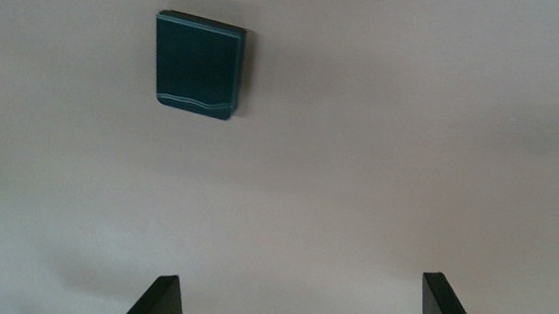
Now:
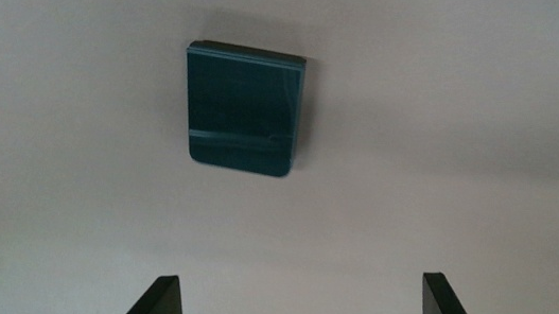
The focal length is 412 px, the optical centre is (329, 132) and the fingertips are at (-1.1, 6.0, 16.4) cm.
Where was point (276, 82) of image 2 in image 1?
[223, 46]
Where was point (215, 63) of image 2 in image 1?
[178, 28]
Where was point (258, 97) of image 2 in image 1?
[209, 57]
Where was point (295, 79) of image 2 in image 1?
[236, 44]
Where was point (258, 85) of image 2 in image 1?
[209, 47]
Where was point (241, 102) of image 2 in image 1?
[196, 60]
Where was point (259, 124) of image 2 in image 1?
[209, 79]
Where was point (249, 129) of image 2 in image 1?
[202, 82]
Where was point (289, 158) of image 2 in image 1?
[230, 107]
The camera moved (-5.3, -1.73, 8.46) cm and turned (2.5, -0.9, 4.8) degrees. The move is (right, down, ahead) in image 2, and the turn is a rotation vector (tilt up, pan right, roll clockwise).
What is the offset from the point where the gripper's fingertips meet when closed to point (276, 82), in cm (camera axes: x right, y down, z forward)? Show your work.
Match in image 1: (223, 46)
Lens distortion: small
With the camera's turn undone = (223, 46) rotated by (-2.5, 0.9, -4.8) degrees = (225, 74)
Parallax in x = 225 - 276 = -51 px
Pixels from centre = 225 - 329 = -104 px
Depth = (focal length * move right - pixels from centre * move ahead) / parallax = (412 * (-5.3) - (-104) * 8.46) / (-51) = (-2183.6 - (-879.84)) / (-51) = -1303.76 / (-51) = 25.6 cm
Right of the camera = (x - centre x) * depth / focal length = (276 - 329) * 25.6 / 412 = -3.3 cm
Down from the camera = (y - centre y) * depth / focal length = (82 - 132) * 25.6 / 412 = -3.1 cm
Offset = (right, down, depth) - fingertips = (-3.3, -3.1, 25.6) - (-1.1, 6.0, 16.4) = (-2.2, -9.1, 9.2) cm
Between the fingers? no
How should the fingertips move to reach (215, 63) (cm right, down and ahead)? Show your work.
Match in image 1: (178, 28)
Lens distortion: small
With the camera's turn undone = (178, 28) rotated by (-2.5, 0.9, -4.8) degrees = (179, 60)
Parallax in x = 179 - 215 = -36 px
Pixels from centre = 179 - 329 = -150 px
Depth = (focal length * move right - pixels from centre * move ahead) / parallax = (412 * (-5.3) - (-150) * 8.46) / (-36) = (-2183.6 - (-1269)) / (-36) = -914.6 / (-36) = 25.4 cm
Right of the camera = (x - centre x) * depth / focal length = (215 - 329) * 25.4 / 412 = -7.0 cm
Down from the camera = (y - centre y) * depth / focal length = (63 - 132) * 25.4 / 412 = -4.3 cm
Offset = (right, down, depth) - fingertips = (-7.0, -4.3, 25.4) - (-1.1, 6.0, 16.4) = (-5.9, -10.3, 9.0) cm
Between the fingers? no
